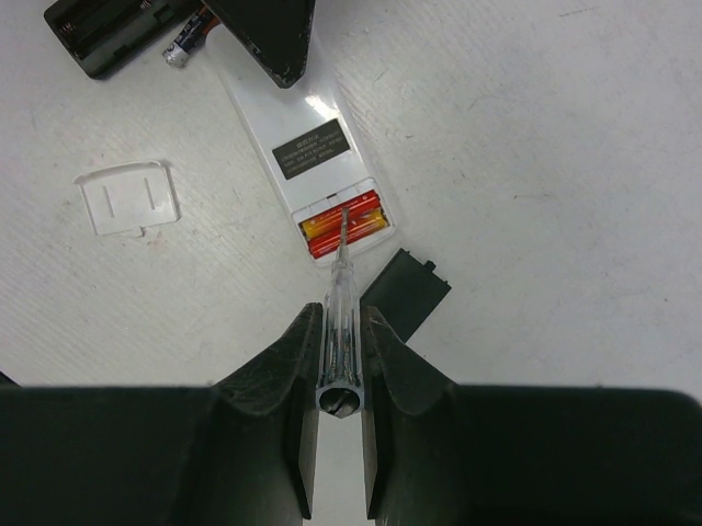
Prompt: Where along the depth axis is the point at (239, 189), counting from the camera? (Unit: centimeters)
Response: 24.0cm

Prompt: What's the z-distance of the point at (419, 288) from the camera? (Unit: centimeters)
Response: 25.0cm

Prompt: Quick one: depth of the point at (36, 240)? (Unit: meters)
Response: 0.241m

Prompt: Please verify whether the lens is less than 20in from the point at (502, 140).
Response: yes

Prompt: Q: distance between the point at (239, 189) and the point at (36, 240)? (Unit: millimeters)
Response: 119mm

